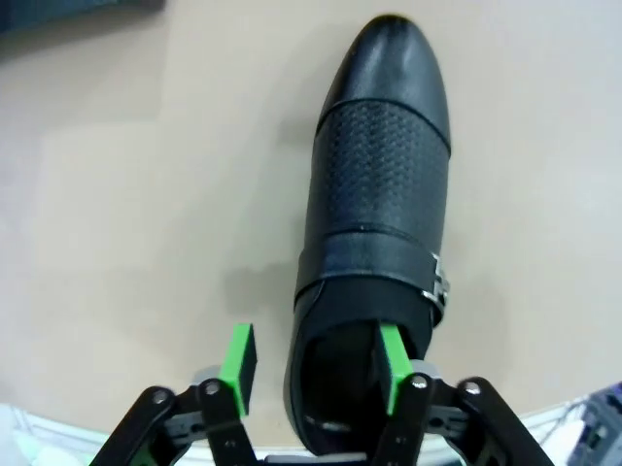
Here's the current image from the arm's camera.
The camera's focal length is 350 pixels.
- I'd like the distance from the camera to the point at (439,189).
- about 17.9 centimetres
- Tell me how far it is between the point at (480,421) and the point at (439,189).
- about 12.5 centimetres
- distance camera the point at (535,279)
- about 24.6 centimetres
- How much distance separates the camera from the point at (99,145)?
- about 21.0 centimetres
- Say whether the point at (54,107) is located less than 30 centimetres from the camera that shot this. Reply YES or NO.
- YES
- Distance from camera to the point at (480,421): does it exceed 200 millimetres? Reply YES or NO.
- NO
